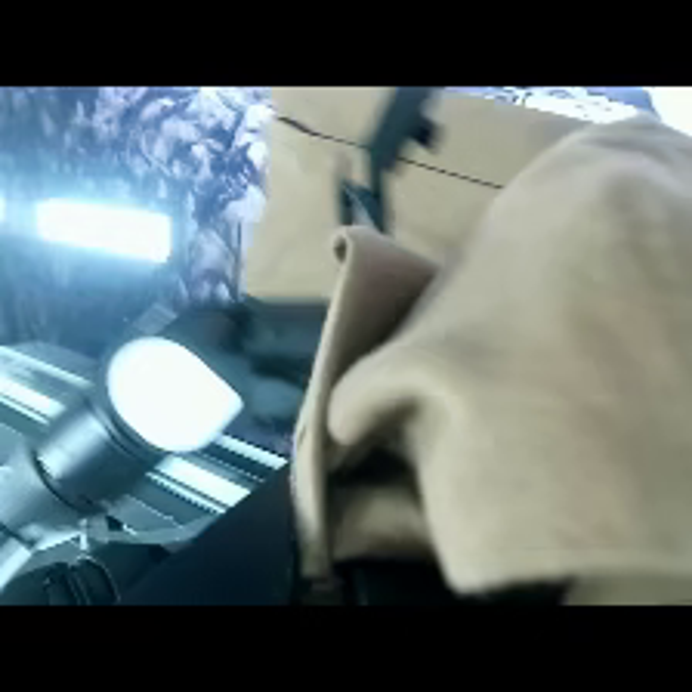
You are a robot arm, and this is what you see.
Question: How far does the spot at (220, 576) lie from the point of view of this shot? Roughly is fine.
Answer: ~130mm.

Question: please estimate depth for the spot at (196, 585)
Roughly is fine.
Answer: ~131mm.

